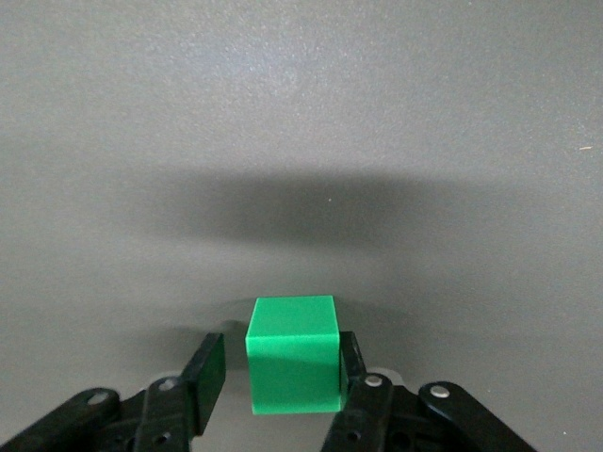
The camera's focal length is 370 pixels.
Of the point at (152, 416) and the point at (304, 438), which sits deeper in the scene?
point at (304, 438)
Need depth of the point at (565, 157) from the camera. Give it in centimetres. Round it. Number only.
15
How far does the point at (574, 412) lie from the point of view of this shot in centimetres? Round it. Number only.
18
Distance from the point at (287, 137) to the point at (152, 416) in centimetres? Round it. Number only.
11
Based on this photo, what's the distance between the point at (574, 412) and the point at (565, 157) in centimetres? Round it. Number only.
13
what depth is the point at (264, 157) at
Give it in centimetres. Round it. Number only.
15
distance from camera to the point at (246, 239) in centimetres? Round it. Number only.
16
What's the depth to the point at (287, 137) in centimetres? Round it. Number only.
15
